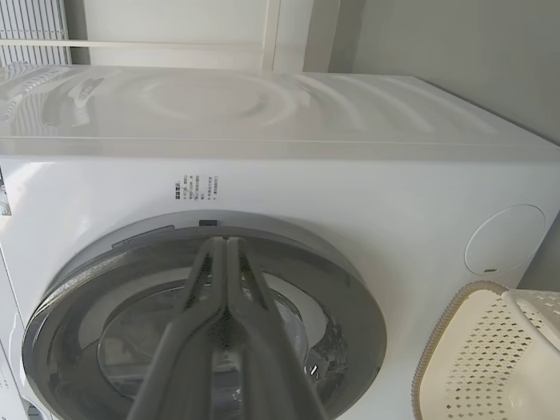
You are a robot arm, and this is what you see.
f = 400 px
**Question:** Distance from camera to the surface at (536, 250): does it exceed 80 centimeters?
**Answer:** no

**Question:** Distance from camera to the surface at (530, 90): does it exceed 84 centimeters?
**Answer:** no

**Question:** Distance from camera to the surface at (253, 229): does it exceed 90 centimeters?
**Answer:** no

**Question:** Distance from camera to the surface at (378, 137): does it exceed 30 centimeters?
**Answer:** yes

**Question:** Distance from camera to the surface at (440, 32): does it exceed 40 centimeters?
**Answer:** yes

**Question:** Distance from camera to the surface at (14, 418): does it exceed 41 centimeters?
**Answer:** yes

